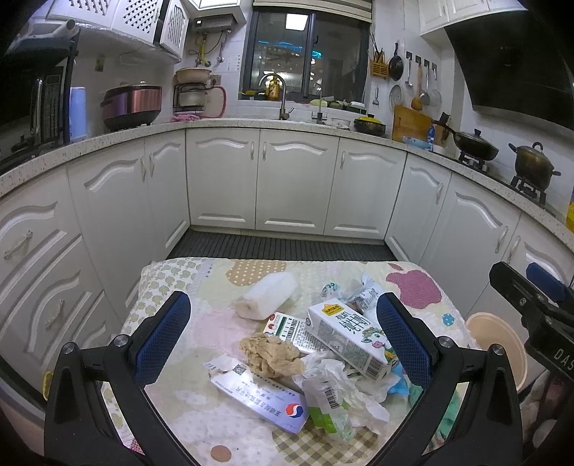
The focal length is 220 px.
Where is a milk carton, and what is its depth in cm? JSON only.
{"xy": [348, 337], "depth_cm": 20.0}
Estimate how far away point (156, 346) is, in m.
0.069
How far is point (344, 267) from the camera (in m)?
0.436
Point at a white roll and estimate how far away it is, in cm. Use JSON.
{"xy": [267, 296], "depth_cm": 28.7}
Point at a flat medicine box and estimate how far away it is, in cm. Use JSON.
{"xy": [258, 398], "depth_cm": 18.5}
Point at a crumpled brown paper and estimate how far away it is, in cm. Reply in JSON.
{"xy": [273, 353], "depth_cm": 20.6}
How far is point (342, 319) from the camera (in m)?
0.228
